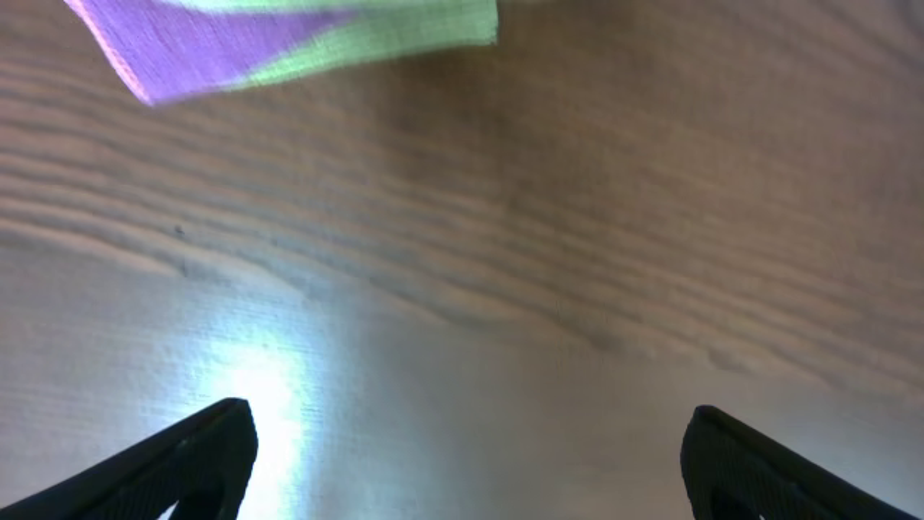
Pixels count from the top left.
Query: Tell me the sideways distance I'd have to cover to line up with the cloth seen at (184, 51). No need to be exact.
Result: 10 cm to the left
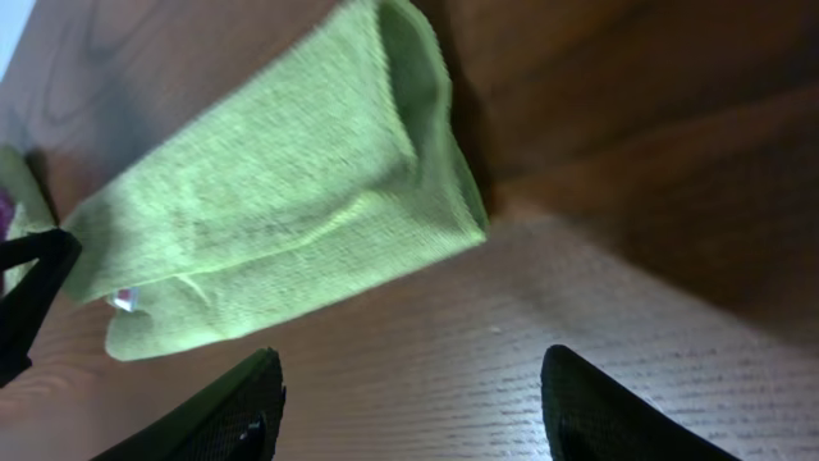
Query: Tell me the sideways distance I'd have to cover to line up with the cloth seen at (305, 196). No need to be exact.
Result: 4 cm to the left
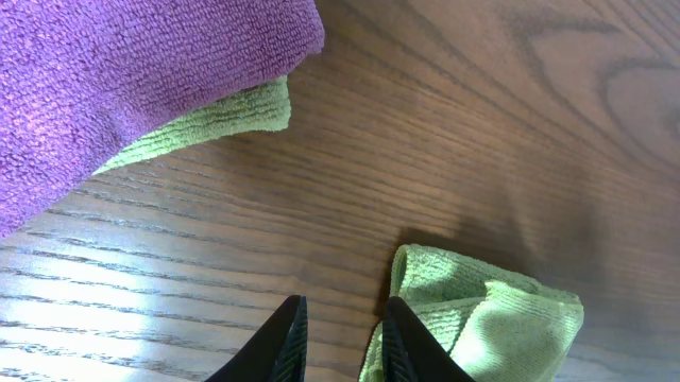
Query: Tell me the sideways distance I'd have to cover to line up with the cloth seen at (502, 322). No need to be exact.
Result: 9 cm to the right
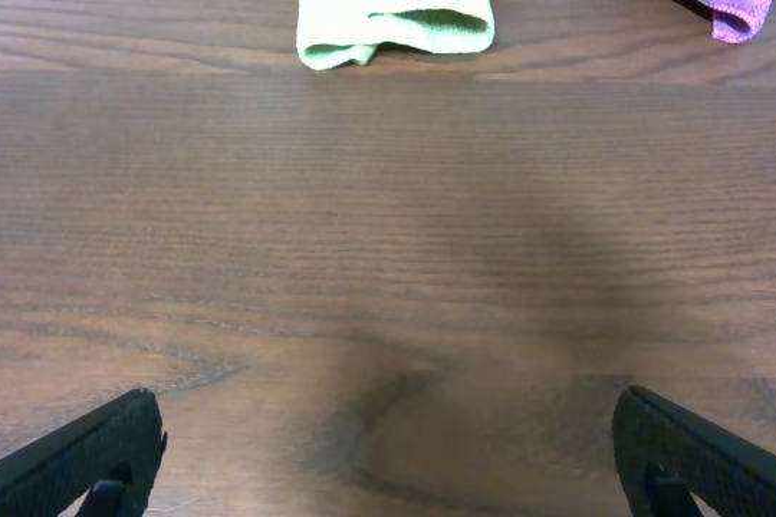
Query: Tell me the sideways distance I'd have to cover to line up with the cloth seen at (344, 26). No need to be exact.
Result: 2 cm to the left
